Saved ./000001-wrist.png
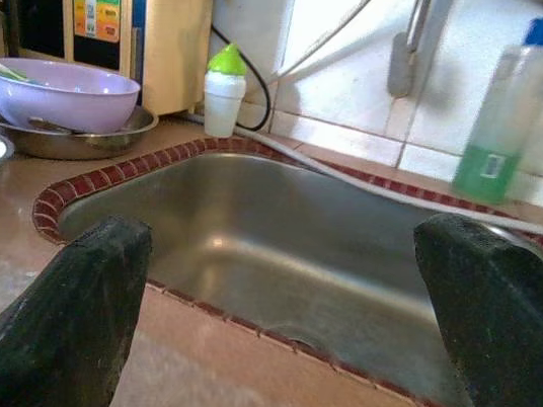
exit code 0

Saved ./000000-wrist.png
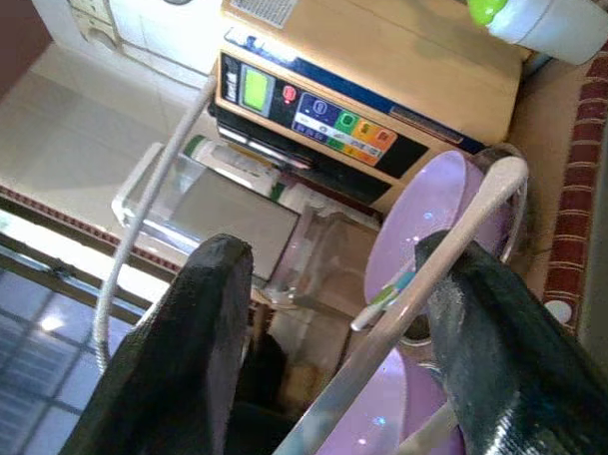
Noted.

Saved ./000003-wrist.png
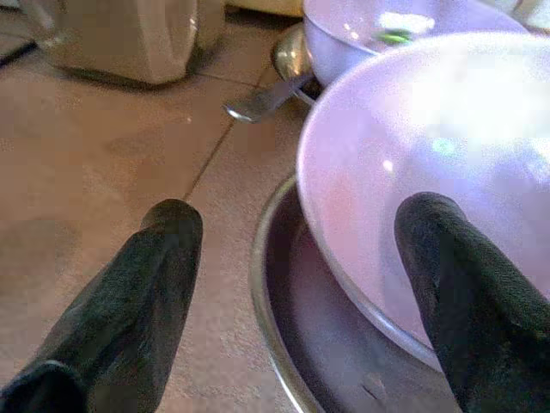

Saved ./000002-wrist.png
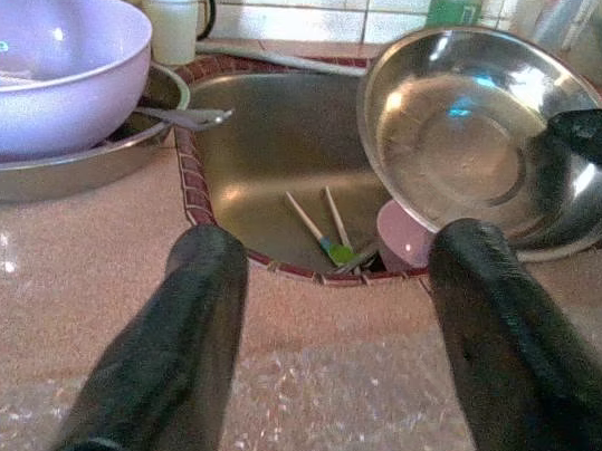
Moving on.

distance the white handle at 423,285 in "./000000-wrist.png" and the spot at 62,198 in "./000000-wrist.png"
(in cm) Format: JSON {"result_cm": 105.8}
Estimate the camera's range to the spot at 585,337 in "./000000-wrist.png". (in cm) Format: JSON {"result_cm": 22.6}
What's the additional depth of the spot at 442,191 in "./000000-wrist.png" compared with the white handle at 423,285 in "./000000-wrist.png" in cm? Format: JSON {"result_cm": 26.7}
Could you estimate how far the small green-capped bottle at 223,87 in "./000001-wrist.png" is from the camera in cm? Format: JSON {"result_cm": 50.0}
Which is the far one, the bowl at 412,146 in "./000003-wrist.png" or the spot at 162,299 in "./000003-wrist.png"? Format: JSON {"result": "bowl at 412,146 in \"./000003-wrist.png\""}
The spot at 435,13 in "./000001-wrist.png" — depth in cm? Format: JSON {"result_cm": 48.6}
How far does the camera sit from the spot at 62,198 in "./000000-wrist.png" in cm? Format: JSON {"result_cm": 94.7}
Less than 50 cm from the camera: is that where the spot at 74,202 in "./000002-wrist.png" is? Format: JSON {"result": true}
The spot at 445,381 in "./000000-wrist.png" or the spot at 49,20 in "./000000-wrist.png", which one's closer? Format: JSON {"result": "spot at 445,381 in \"./000000-wrist.png\""}
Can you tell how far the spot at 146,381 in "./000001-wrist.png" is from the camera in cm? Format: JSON {"result_cm": 16.3}
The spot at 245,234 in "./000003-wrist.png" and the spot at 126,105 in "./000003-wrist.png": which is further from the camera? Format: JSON {"result": "spot at 126,105 in \"./000003-wrist.png\""}
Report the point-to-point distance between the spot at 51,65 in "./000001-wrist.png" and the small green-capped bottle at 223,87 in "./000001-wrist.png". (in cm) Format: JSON {"result_cm": 19.5}
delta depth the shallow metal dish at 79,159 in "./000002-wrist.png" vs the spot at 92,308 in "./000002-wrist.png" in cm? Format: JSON {"result_cm": 3.6}
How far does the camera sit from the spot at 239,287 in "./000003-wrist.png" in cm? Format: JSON {"result_cm": 15.6}
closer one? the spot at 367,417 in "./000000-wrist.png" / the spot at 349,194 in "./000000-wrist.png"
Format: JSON {"result": "spot at 367,417 in \"./000000-wrist.png\""}
